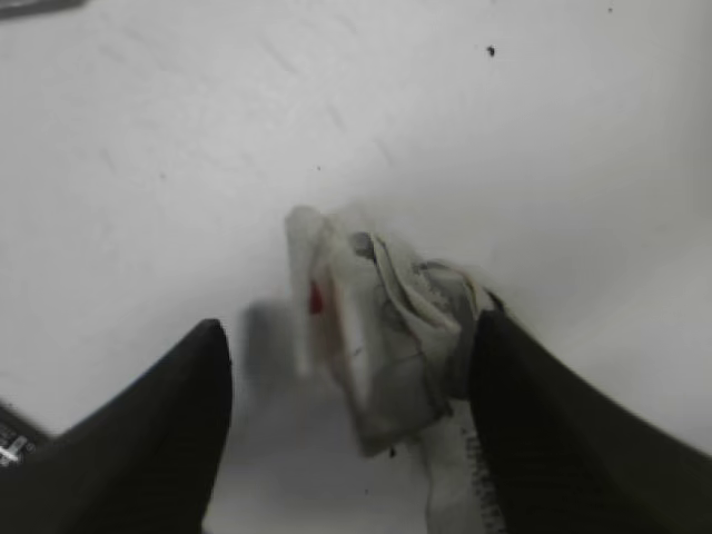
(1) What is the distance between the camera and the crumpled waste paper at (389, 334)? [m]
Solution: 0.12
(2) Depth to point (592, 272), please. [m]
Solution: 0.13
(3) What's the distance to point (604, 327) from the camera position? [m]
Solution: 0.13
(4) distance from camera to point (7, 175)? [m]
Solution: 0.12
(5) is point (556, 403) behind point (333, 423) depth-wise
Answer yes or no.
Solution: No.
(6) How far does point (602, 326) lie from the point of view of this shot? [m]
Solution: 0.13
